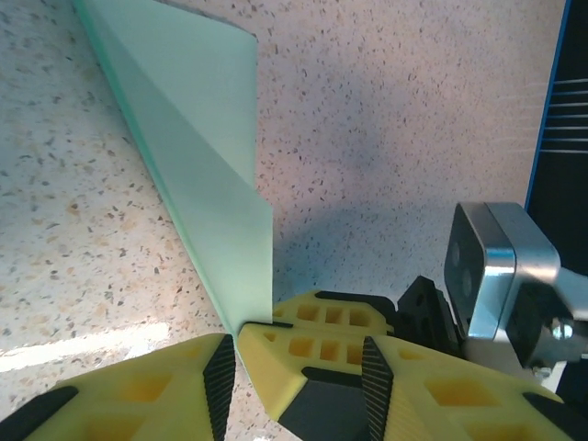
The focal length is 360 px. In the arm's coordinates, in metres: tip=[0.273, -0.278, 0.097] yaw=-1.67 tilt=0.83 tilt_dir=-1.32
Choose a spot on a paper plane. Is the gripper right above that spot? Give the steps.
Paper plane: at (197, 156)
Going straight down, the gripper lands at: (152, 268)
Offset right in the image ≈ 0.024 m
Offset up in the image ≈ 0.047 m
Image right, in the arm's axes = (cos(yaw), sin(yaw)) = (cos(-1.67), sin(-1.67)) = (-0.099, -0.995)
Image up, in the arm's axes = (-sin(yaw), cos(yaw)) = (0.995, -0.099)
Move = offset right × image right + offset up × image up = 0.024 × (-0.099, -0.995) + 0.047 × (0.995, -0.099) = (0.044, -0.029) m
Target = tip + move = (0.273, -0.278) + (0.044, -0.029) = (0.317, -0.307) m
Distance to move = √(0.044² + (-0.029)²) = 0.053 m
Lined up (within 0.02 m)? 0.053 ≥ 0.02, so no
